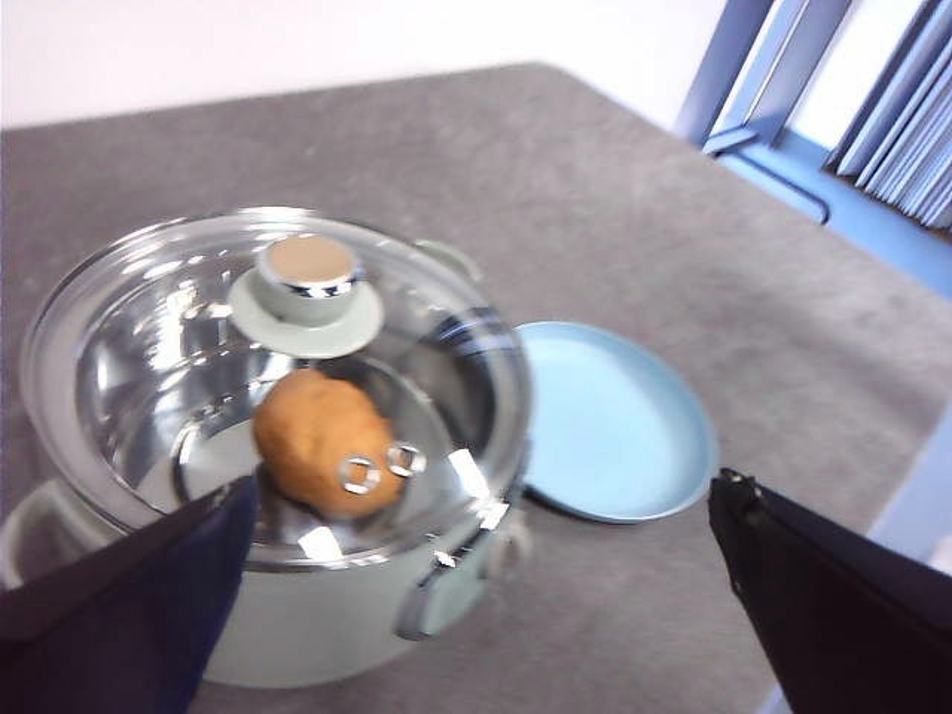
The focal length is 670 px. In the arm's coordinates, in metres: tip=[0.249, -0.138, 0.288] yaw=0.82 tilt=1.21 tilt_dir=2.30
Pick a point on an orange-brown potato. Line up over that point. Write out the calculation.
Orange-brown potato: pixel (316, 420)
Where the gripper would land: below the image
Error right in the image ≈ -0.056 m
Error up in the image ≈ 0.170 m
Image right, in the arm's axes = (cos(yaw), sin(yaw)) = (cos(0.82), sin(0.82)) = (0.682, 0.731)
Image up, in the arm's axes = (-sin(yaw), cos(yaw)) = (-0.731, 0.682)
Move = error right × image right + error up × image up = -0.056 × (0.682, 0.731) + 0.170 × (-0.731, 0.682) = (-0.162, 0.075) m
Target = tip + move = (0.249, -0.138) + (-0.162, 0.075) = (0.087, -0.063) m
Distance to move = √((-0.162)² + 0.075²) = 0.179 m
Lined up before moving (within 0.02 m)? 0.179 ≥ 0.02, so no
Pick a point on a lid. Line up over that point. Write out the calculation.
Lid: pixel (176, 319)
Where the gripper would land: below the image
Error right in the image ≈ -0.145 m
Error up in the image ≈ 0.226 m
Image right, in the arm's axes = (cos(yaw), sin(yaw)) = (cos(0.82), sin(0.82)) = (0.682, 0.731)
Image up, in the arm's axes = (-sin(yaw), cos(yaw)) = (-0.731, 0.682)
Move = error right × image right + error up × image up = -0.145 × (0.682, 0.731) + 0.226 × (-0.731, 0.682) = (-0.264, 0.048) m
Target = tip + move = (0.249, -0.138) + (-0.264, 0.048) = (-0.015, -0.090) m
Distance to move = √((-0.264)² + 0.048²) = 0.268 m
Lined up before moving (within 0.02 m)? 0.268 ≥ 0.02, so no
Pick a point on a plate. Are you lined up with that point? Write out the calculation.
Plate: pixel (626, 452)
Where the gripper would land: below the image
Error right in the image ≈ 0.171 m
Error up in the image ≈ 0.266 m
Image right, in the arm's axes = (cos(yaw), sin(yaw)) = (cos(0.82), sin(0.82)) = (0.682, 0.731)
Image up, in the arm's axes = (-sin(yaw), cos(yaw)) = (-0.731, 0.682)
Move = error right × image right + error up × image up = 0.171 × (0.682, 0.731) + 0.266 × (-0.731, 0.682) = (-0.078, 0.306) m
Target = tip + move = (0.249, -0.138) + (-0.078, 0.306) = (0.171, 0.168) m
Distance to move = √((-0.078)² + 0.306²) = 0.316 m
Lined up (within 0.02 m)? 0.316 ≥ 0.02, so no
